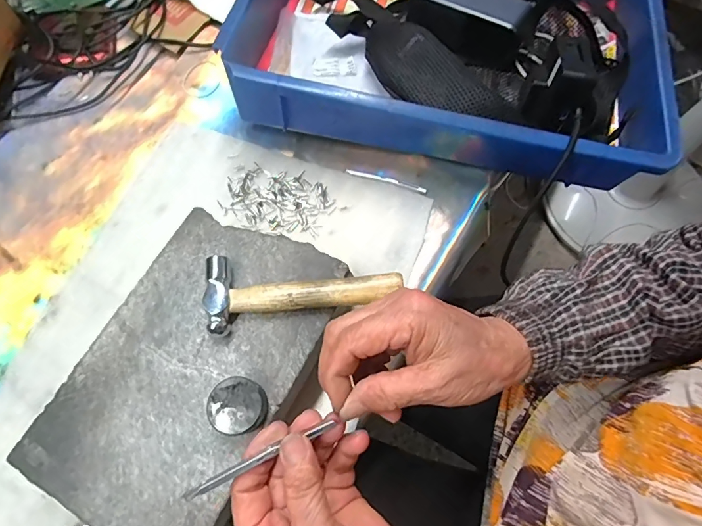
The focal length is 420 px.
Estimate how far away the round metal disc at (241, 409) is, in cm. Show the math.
Edges: (206, 406), (268, 406)
True size across the view ≈ 4.4 cm
Size in the image = 268 - 206 = 62 px
Distance from the camera = focal length × true size / size in the image = 420 × 4.4 / 62 = 29.8 cm
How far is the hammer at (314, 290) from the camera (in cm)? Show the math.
Edges: (206, 264), (404, 284)
True size across the view ≈ 15.6 cm
Size in the image = √((404 - 206)² + (284 - 264)²) = 199 px
Distance from the camera = focal length × true size / size in the image = 420 × 15.6 / 199 = 32.9 cm
